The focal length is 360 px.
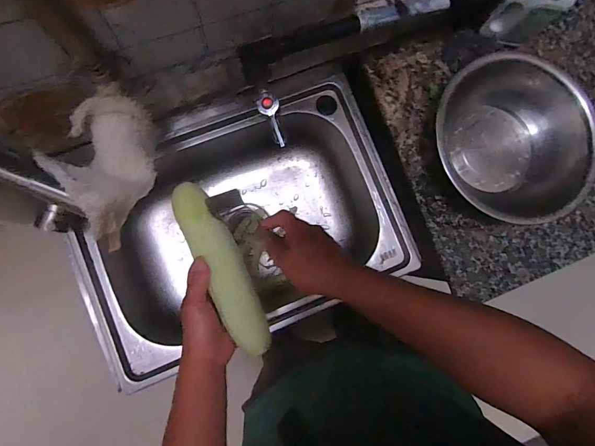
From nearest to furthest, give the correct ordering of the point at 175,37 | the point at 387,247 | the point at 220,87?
the point at 175,37, the point at 220,87, the point at 387,247

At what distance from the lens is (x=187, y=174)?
0.78 meters

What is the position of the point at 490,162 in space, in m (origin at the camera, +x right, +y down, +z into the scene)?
(0.350, -0.110, 0.645)

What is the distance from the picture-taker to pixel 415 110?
24.86 inches

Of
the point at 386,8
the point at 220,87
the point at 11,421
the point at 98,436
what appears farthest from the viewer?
the point at 98,436

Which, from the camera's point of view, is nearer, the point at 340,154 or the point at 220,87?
the point at 220,87

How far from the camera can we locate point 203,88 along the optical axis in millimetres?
550

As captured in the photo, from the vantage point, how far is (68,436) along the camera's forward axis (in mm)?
1426

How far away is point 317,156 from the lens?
2.548 feet

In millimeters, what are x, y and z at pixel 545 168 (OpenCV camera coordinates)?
(400, -88, 575)

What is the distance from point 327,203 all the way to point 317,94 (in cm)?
23.7

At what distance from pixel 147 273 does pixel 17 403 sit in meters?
1.11

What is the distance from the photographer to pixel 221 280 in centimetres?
45.8

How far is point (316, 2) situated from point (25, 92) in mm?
376

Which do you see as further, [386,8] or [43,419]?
[43,419]

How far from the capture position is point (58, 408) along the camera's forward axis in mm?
1415

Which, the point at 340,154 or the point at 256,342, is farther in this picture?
the point at 340,154

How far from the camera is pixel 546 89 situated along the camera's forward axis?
0.59m

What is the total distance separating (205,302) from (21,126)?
337 mm

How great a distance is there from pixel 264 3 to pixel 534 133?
20.11 inches

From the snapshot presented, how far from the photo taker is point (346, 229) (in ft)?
2.54

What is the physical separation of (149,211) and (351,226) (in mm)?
424

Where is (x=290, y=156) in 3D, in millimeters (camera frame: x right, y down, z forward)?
(-15, -146, 785)
